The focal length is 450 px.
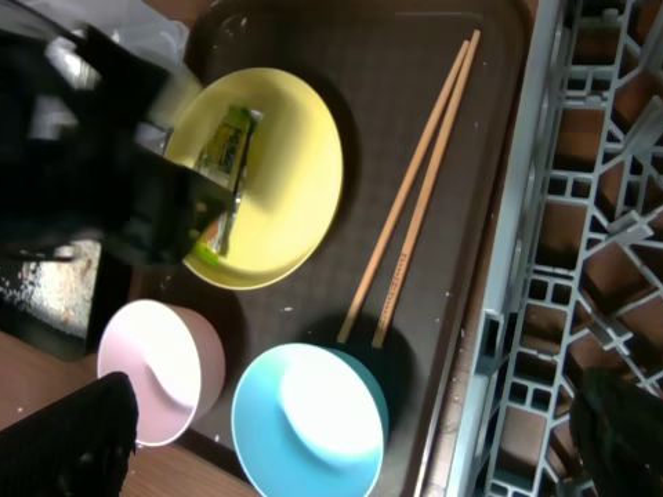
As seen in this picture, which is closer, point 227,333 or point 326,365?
point 326,365

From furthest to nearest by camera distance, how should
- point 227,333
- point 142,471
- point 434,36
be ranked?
point 142,471, point 227,333, point 434,36

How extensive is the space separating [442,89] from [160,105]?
193 millimetres

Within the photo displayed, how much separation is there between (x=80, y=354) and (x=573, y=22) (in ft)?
1.658

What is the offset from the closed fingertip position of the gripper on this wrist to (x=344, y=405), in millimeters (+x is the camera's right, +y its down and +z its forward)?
(7, 84, 245)

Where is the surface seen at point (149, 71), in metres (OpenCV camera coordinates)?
(-0.108, -0.106, 0.268)

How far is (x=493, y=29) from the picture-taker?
30.6cm

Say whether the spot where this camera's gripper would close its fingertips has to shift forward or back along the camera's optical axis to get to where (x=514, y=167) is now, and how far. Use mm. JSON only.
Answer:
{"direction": "forward", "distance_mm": 113}

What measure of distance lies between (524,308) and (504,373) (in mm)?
43

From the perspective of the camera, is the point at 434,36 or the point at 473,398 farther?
the point at 434,36

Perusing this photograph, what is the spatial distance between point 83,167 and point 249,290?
0.571 ft

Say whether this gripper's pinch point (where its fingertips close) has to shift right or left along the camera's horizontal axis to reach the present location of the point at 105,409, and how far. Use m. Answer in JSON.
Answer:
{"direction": "left", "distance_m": 0.046}

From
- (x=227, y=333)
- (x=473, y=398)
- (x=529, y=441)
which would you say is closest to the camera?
(x=473, y=398)

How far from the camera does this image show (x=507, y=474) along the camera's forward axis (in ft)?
0.937

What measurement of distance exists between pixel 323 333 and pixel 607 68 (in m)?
0.264

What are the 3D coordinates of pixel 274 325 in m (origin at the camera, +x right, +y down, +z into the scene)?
(-0.047, 0.064, 0.377)

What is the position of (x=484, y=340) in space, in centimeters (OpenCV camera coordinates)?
(7.4, 4.4, 21.4)

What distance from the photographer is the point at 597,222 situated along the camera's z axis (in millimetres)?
268

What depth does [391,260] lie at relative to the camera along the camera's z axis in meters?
0.334

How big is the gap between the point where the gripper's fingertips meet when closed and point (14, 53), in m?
0.198

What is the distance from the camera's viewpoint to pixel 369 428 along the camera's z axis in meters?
0.330

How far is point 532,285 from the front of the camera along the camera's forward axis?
11.10 inches

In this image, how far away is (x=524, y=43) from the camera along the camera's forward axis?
0.292m

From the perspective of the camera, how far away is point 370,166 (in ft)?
1.129

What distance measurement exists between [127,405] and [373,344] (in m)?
0.253

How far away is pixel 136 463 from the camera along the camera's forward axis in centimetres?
43.9

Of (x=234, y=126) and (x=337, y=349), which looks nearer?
(x=337, y=349)
